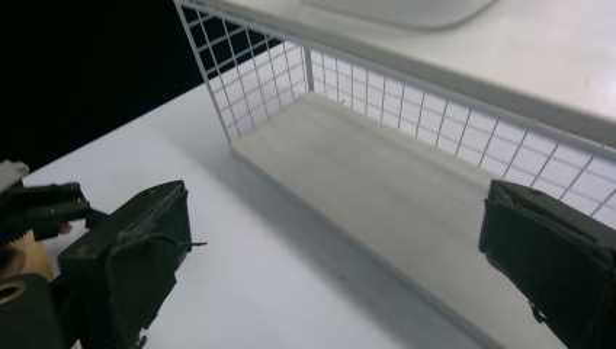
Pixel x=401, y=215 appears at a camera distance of 30.7 centimetres.
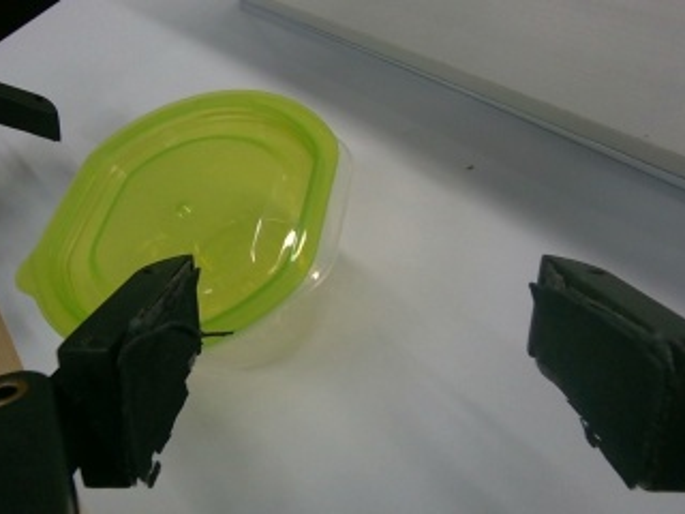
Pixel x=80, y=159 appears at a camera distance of 27.9 centimetres.
